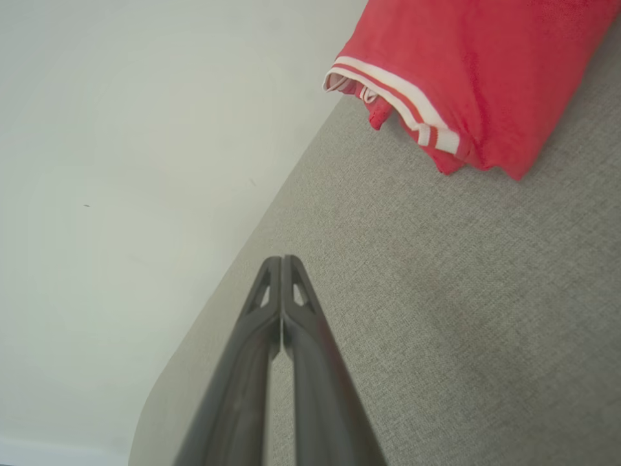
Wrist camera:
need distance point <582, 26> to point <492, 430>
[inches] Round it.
They're about 8 inches apart.
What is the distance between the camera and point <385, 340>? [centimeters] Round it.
Maybe 20 centimeters.
